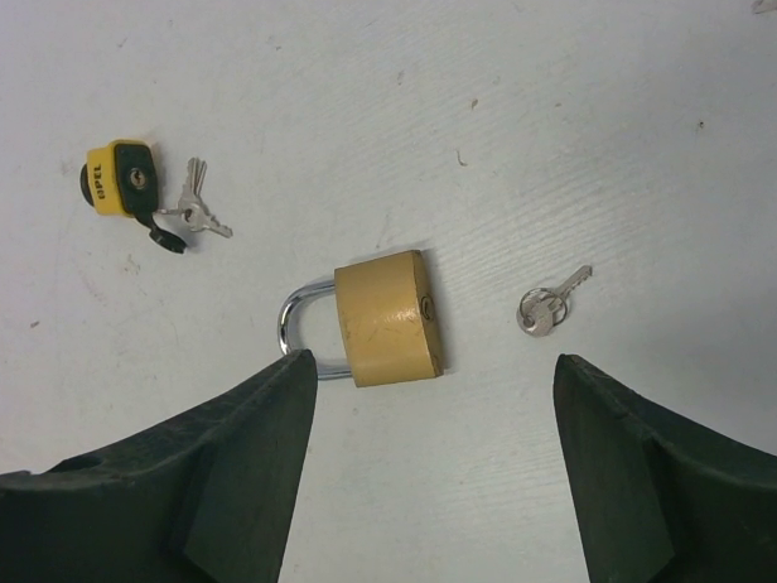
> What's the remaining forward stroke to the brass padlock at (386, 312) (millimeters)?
Approx. 92 millimeters.
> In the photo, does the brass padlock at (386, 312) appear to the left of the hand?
Yes.
